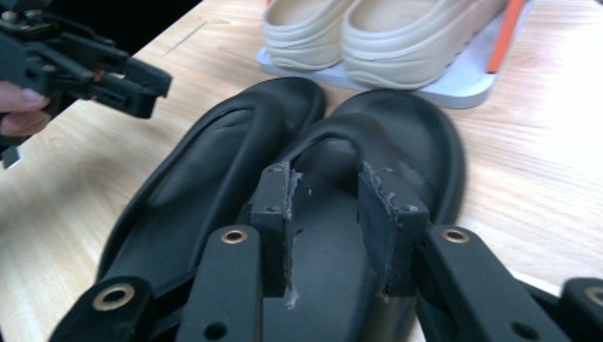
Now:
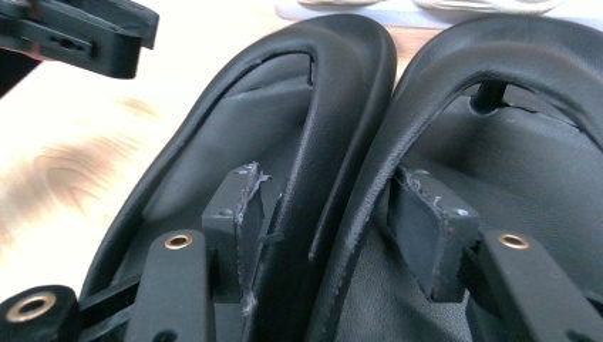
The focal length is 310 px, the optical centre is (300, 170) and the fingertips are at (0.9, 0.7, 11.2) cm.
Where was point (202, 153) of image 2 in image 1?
[188, 166]
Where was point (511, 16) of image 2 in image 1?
[392, 91]
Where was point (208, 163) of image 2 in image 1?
[192, 172]
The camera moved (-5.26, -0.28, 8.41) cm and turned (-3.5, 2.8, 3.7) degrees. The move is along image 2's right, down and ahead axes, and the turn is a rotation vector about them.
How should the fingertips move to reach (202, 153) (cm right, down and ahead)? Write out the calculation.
In image 1: (188, 166)
Lens distortion: small
With the camera's turn undone = (188, 166) rotated by (3.5, -2.8, -3.7) degrees = (170, 155)
Parallax in x = 170 - 202 = -32 px
Pixels from centre = 170 - 300 = -130 px
Depth = (focal length * move right - pixels from centre * move ahead) / parallax = (310 * (-5.26) - (-130) * 8.41) / (-32) = (-1630.6 - (-1093.3)) / (-32) = -537.3 / (-32) = 16.8 cm
Right of the camera = (x - centre x) * depth / focal length = (202 - 300) * 16.8 / 310 = -5.3 cm
Down from the camera = (y - centre y) * depth / focal length = (153 - 170) * 16.8 / 310 = -0.9 cm
From the fingertips = (right, down, depth) - fingertips = (-5.3, -0.9, 16.8) - (0.9, 0.7, 11.2) = (-6.2, -1.6, 5.6) cm
Would closing now pinch that exact spot? no
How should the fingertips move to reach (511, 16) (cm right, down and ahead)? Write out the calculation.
In image 1: (392, 91)
Lens distortion: small
With the camera's turn undone = (392, 91) rotated by (3.5, -2.8, -3.7) degrees = (371, 66)
Parallax in x = 371 - 511 = -140 px
Pixels from centre = 371 - 300 = 71 px
Depth = (focal length * move right - pixels from centre * move ahead) / parallax = (310 * (-5.26) - 71 * 8.41) / (-140) = (-1630.6 - 597.11) / (-140) = -2227.71 / (-140) = 15.9 cm
Right of the camera = (x - centre x) * depth / focal length = (511 - 300) * 15.9 / 310 = 10.8 cm
Down from the camera = (y - centre y) * depth / focal length = (16 - 170) * 15.9 / 310 = -7.9 cm
From the fingertips = (right, down, depth) - fingertips = (10.8, -7.9, 15.9) - (0.9, 0.7, 11.2) = (9.9, -8.6, 4.7) cm
Would closing now pinch that exact spot? no
